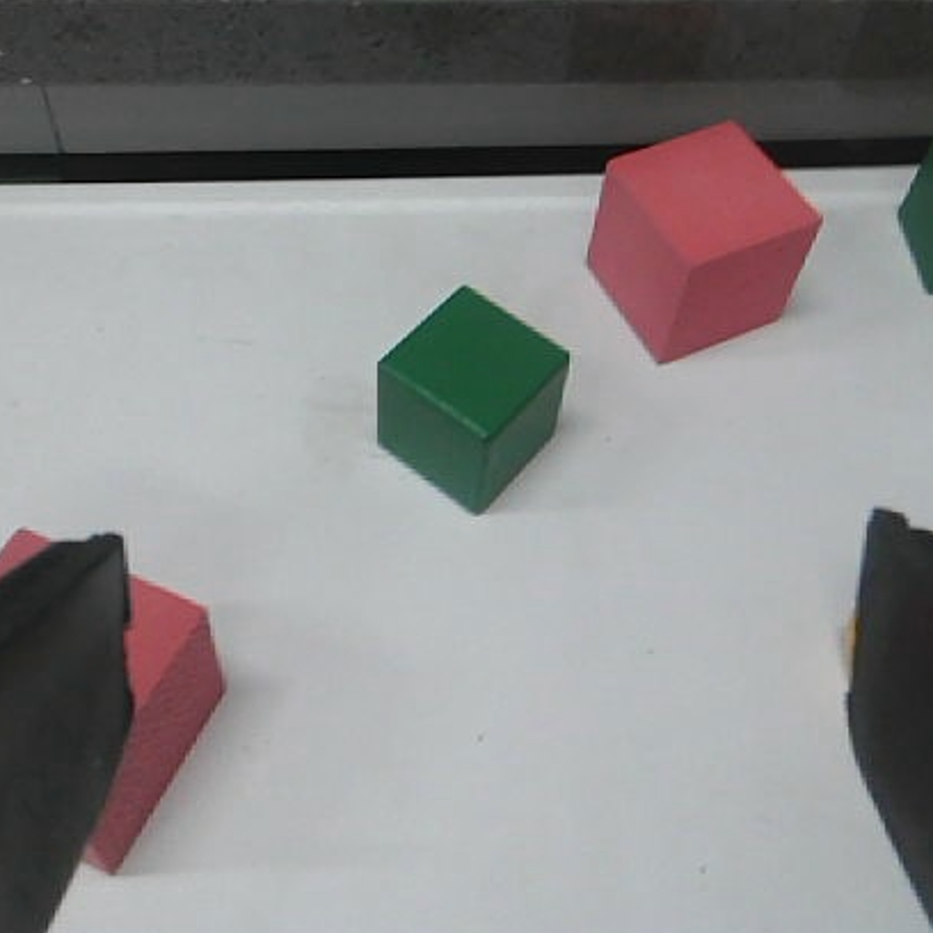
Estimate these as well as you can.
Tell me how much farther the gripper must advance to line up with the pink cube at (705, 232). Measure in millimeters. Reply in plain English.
That'd be 300 millimetres.

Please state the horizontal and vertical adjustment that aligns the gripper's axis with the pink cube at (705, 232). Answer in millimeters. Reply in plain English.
Shift 82 millimetres to the right and 31 millimetres down.

